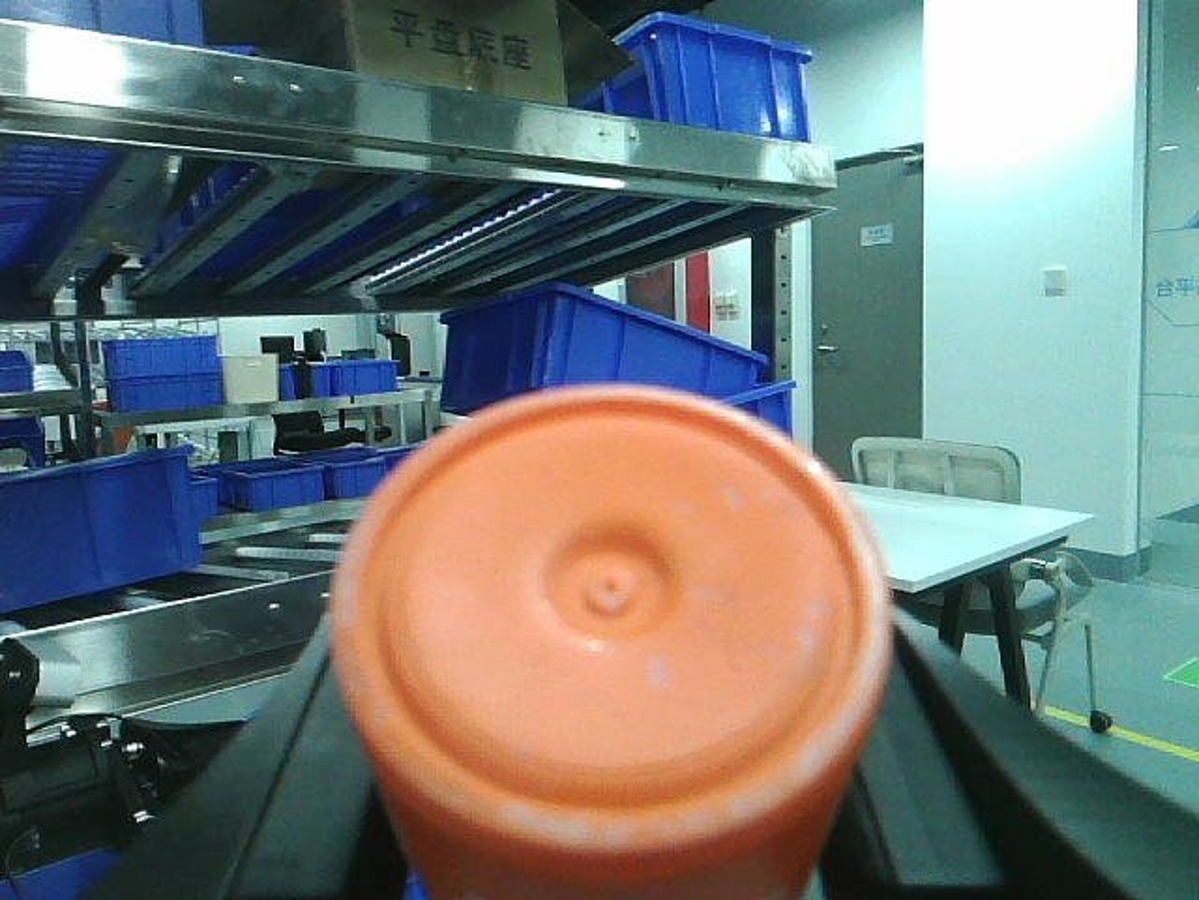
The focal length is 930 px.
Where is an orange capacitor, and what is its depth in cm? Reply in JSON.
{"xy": [613, 604], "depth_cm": 8.0}
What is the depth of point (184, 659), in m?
1.016
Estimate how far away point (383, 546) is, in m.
0.083
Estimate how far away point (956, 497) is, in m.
2.848
